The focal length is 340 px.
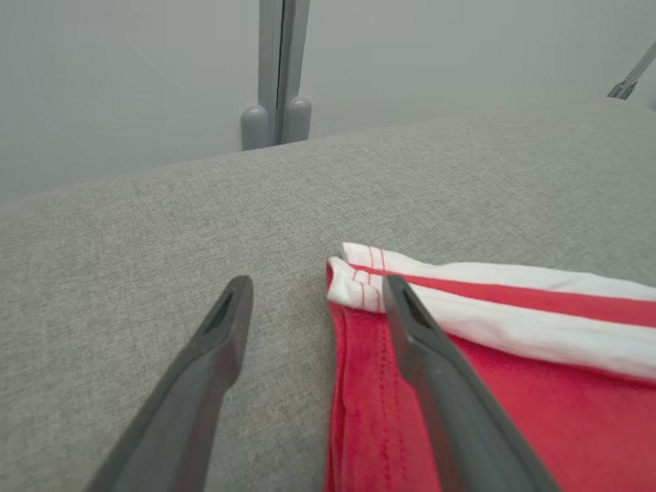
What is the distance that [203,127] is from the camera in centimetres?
47.4

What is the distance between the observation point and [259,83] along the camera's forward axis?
18.52 inches

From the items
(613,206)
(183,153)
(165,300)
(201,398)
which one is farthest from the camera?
(183,153)

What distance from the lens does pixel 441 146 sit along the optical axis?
26.6 centimetres

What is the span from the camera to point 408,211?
197mm

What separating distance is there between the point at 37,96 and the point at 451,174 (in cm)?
41.8

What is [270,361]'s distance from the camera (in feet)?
0.388

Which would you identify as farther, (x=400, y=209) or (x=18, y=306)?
(x=400, y=209)

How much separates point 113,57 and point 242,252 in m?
0.349

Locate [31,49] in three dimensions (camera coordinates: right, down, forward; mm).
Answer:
(-286, -190, 316)

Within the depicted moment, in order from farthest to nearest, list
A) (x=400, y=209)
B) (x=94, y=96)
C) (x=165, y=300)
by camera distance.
(x=94, y=96), (x=400, y=209), (x=165, y=300)

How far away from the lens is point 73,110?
0.371m

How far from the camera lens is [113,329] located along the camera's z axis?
11.7 centimetres

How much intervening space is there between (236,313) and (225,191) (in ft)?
0.371

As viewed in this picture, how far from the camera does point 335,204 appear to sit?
7.51 inches

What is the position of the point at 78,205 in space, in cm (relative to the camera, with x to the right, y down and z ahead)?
(-12.0, -2.0, 15.9)

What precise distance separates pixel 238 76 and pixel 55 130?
22.4 centimetres

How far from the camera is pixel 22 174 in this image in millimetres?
385

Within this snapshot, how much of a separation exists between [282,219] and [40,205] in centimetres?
11.5

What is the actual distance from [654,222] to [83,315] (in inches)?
13.94

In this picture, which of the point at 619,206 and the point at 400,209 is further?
the point at 619,206

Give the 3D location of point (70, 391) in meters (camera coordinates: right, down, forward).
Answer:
(-0.081, 0.045, 0.100)

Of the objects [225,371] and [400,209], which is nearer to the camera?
[225,371]
